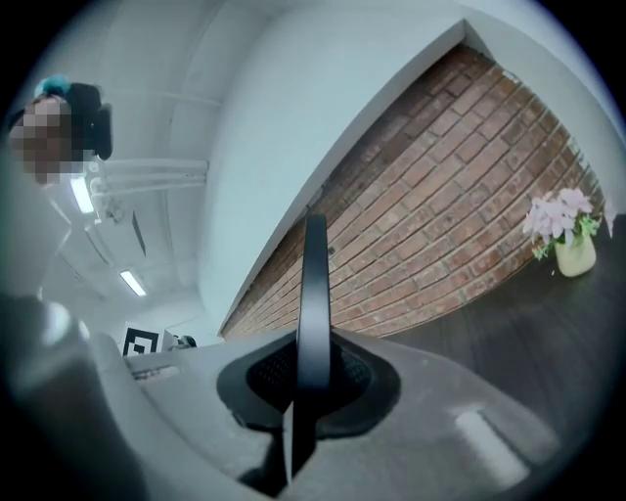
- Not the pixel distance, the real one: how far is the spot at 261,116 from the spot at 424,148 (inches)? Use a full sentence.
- The vector from the spot at 261,116 to the spot at 424,148 has a length of 32.4 inches.
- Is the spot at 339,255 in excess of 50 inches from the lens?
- Nope
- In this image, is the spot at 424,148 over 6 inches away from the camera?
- Yep
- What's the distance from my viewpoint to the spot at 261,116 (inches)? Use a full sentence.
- The distance between the lens and the spot at 261,116 is 24.9 inches.
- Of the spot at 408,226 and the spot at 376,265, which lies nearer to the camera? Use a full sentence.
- Of the spot at 408,226 and the spot at 376,265, nearest the camera position is the spot at 408,226.
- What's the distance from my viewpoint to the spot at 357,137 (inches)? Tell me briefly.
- The scene depth at the spot at 357,137 is 17.2 inches.
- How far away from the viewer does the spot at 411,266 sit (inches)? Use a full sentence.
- Seen from the camera, the spot at 411,266 lies at a depth of 18.1 inches.
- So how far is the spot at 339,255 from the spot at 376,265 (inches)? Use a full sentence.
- Taking depth into account, the spot at 339,255 and the spot at 376,265 are 6.5 inches apart.
